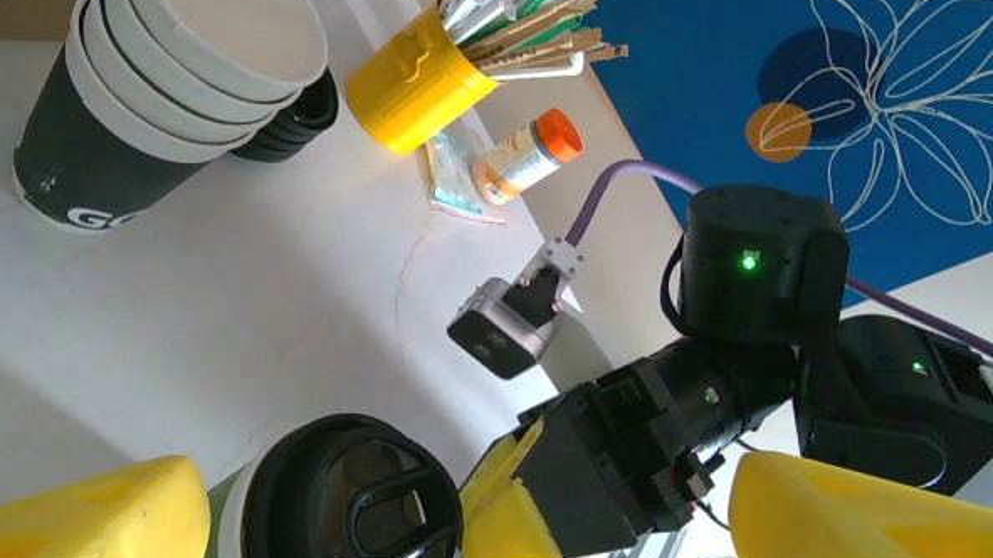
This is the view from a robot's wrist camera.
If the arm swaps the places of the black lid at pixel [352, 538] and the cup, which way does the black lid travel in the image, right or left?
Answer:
Left
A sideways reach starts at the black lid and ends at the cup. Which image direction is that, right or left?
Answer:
Left
